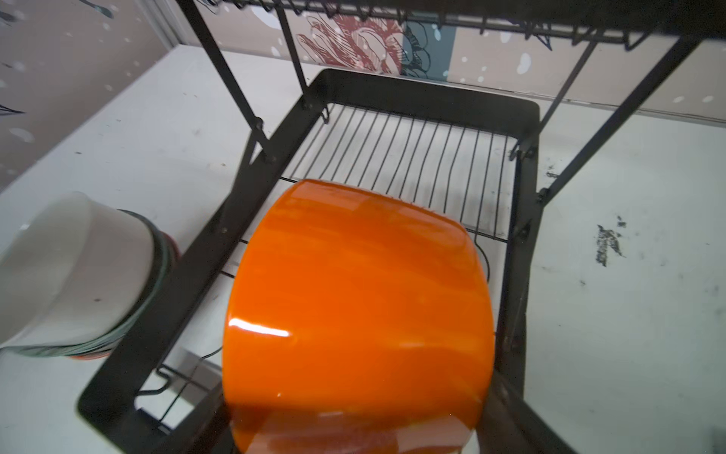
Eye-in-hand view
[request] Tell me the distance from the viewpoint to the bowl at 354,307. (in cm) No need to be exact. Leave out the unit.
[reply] 7
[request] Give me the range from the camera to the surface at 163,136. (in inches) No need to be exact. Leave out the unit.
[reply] 17
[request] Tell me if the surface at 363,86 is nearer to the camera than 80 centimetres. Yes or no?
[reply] Yes
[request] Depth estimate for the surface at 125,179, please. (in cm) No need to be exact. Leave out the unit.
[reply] 39
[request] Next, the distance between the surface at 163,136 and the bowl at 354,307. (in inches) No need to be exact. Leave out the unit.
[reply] 20
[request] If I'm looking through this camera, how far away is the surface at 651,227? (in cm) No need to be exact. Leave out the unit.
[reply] 28
